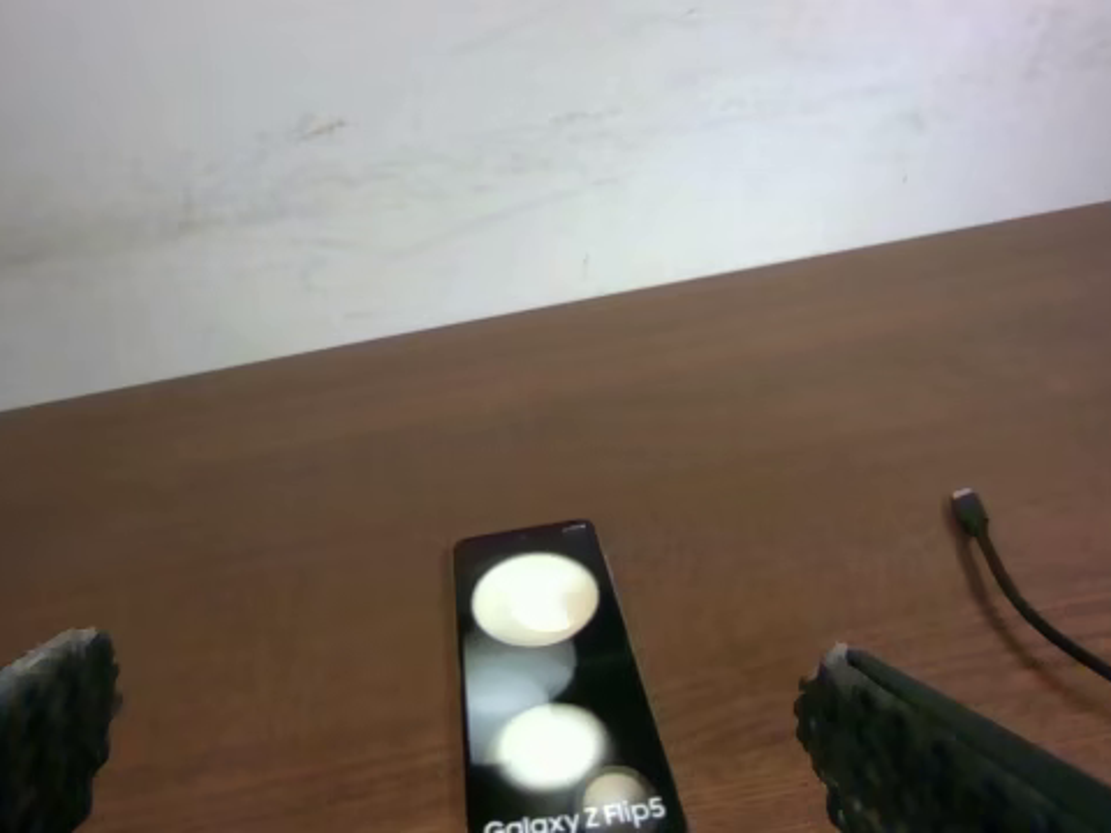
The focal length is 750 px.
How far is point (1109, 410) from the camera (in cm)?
38.9
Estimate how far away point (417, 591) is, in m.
0.362
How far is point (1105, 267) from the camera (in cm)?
52.5
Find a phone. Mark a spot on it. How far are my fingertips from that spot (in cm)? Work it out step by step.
Where the fingertips would meet: pixel (468, 684), depth ≈ 9.5 cm
Phone: pixel (563, 753), depth ≈ 26.8 cm
Ahead = object depth - fingertip depth = 26.8 - 9.5 = 17.3 cm
Right of the fingertips ≈ 3.2 cm
Down from the fingertips ≈ 8.6 cm
Straight-line distance = √(ahead² + right² + down²) = √(17.3² + 3.2² + 8.6²) = 19.6 cm
